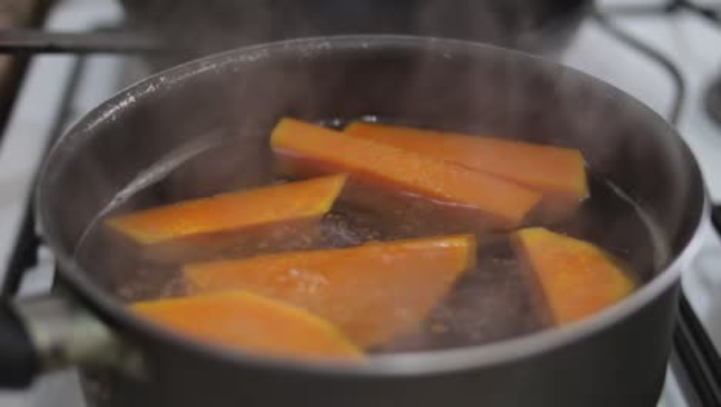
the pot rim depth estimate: 356 millimetres.
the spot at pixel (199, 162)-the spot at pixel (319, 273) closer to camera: The spot at pixel (319, 273).
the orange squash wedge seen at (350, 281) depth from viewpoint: 432 millimetres.
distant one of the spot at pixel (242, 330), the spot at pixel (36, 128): The spot at pixel (36, 128).
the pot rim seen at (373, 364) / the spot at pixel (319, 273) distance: 84 millimetres.
